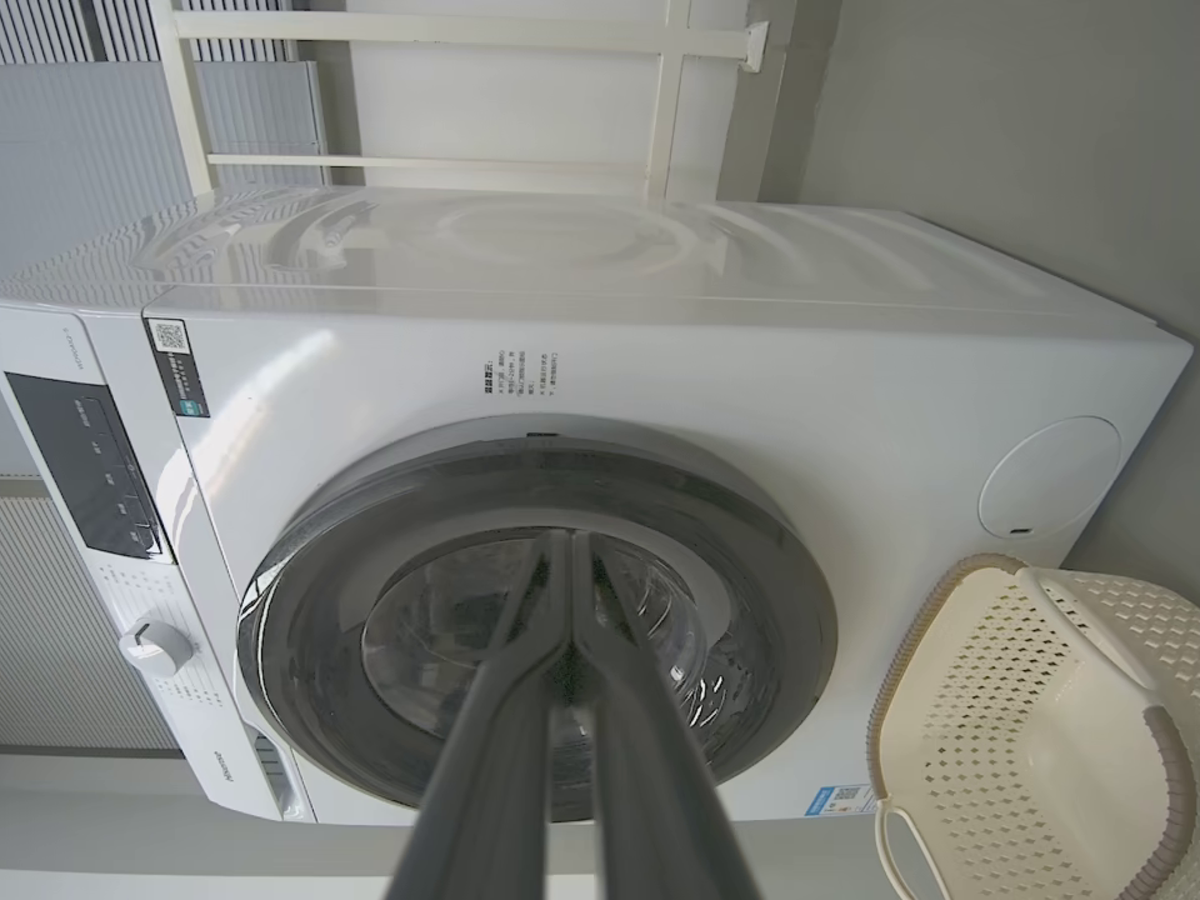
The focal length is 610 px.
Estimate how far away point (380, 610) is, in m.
0.466
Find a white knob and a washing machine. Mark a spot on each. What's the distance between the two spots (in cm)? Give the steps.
White knob: pixel (156, 648), depth ≈ 48.6 cm
Washing machine: pixel (350, 383), depth ≈ 37.1 cm
Gap across the image ≈ 28.0 cm
Depth gap = 48.6 − 37.1 = 11.5 cm
Straight-line distance = √(gap across the image² + depth gap²) = √(28.0² + 11.5²) = 30.3 cm
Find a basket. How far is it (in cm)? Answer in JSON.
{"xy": [1106, 760], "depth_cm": 46.7}
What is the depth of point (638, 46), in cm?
89.3
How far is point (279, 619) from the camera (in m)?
0.423
